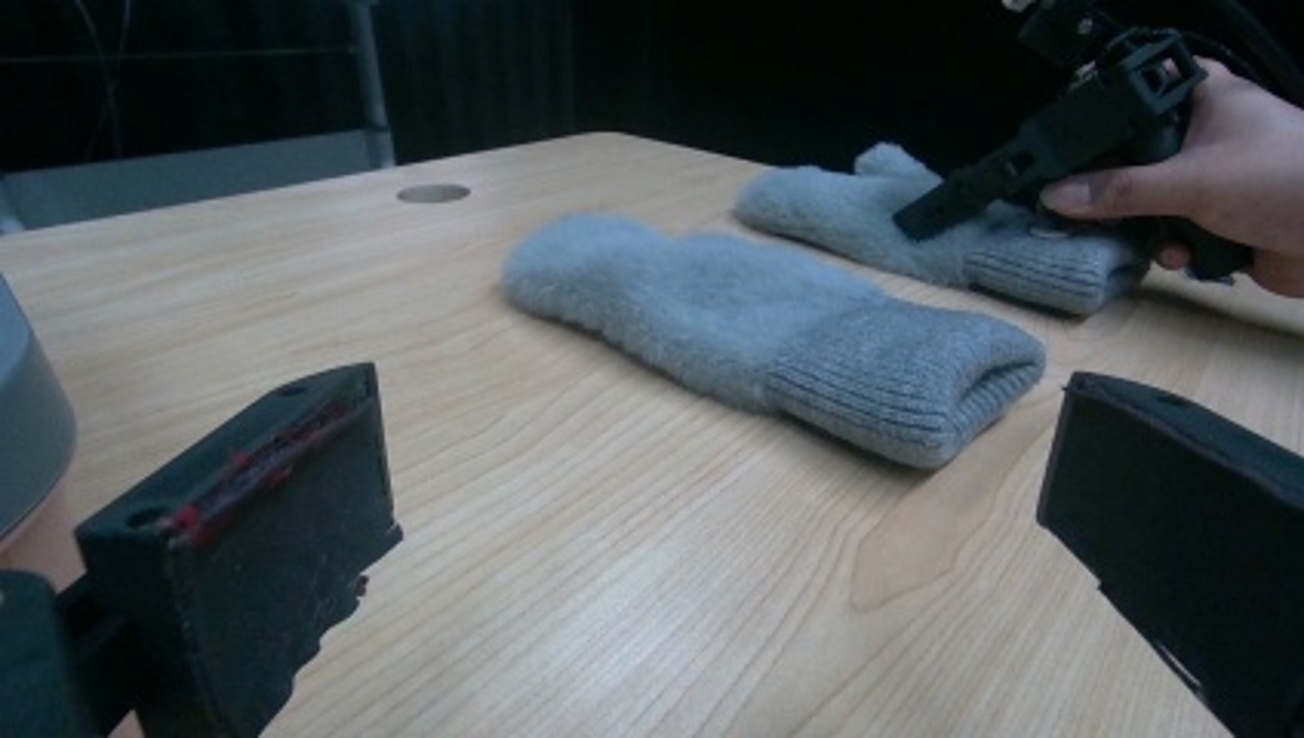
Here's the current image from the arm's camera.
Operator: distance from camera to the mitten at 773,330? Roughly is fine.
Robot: 24 centimeters
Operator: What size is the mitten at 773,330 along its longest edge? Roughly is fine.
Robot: 21 centimeters
